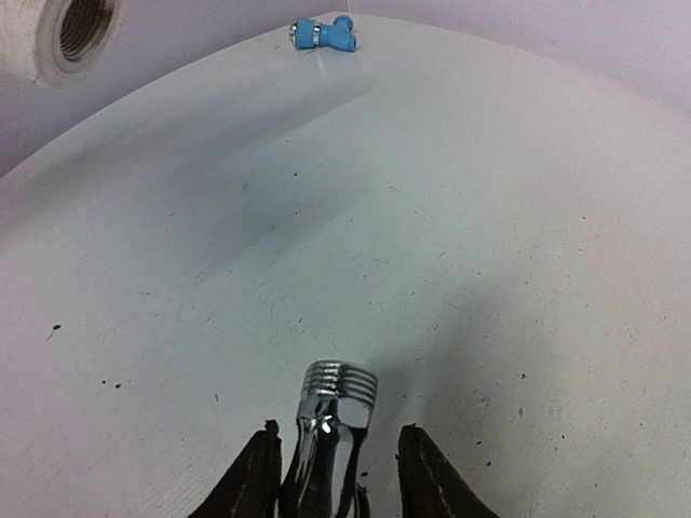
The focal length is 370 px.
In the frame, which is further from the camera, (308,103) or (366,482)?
(308,103)

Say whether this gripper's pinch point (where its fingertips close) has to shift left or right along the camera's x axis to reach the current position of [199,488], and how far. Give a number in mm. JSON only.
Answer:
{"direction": "left", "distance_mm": 56}

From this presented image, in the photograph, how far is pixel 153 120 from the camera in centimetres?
32.9

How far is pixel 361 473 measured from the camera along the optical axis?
0.393ft

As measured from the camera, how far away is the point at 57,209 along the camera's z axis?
0.819 ft

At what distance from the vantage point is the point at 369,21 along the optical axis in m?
0.490

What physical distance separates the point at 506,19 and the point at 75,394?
609 mm

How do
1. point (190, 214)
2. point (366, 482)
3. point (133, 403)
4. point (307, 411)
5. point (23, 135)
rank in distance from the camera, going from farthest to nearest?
point (23, 135), point (190, 214), point (133, 403), point (366, 482), point (307, 411)

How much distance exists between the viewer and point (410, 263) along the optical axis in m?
0.180

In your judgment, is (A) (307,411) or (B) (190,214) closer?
(A) (307,411)

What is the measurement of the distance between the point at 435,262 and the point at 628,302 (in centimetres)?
10.7

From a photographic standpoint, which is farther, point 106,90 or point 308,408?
point 106,90

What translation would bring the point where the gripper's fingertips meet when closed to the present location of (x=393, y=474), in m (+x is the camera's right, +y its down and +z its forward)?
(0.018, 0.026, 0.024)

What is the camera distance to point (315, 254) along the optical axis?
0.190 metres

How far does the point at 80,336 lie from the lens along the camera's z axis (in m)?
0.167

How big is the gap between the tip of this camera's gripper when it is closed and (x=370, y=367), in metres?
0.055

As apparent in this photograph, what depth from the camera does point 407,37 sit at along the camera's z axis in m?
0.419

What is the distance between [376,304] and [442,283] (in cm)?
3.3

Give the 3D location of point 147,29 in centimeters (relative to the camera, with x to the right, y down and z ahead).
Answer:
(-25.5, -30.8, 38.8)

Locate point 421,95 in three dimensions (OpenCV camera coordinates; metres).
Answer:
(0.073, -0.144, 0.299)

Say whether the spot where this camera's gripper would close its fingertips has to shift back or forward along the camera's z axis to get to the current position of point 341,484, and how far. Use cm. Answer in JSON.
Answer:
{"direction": "back", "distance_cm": 2.1}

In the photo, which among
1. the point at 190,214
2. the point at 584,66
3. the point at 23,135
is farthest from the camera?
the point at 584,66

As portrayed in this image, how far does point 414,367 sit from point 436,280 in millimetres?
47

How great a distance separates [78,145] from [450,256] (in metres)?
0.391

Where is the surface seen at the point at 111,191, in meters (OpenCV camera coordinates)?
(-0.177, -0.054, 0.253)

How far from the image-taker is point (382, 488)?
115mm

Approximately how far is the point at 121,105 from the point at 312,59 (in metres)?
0.242
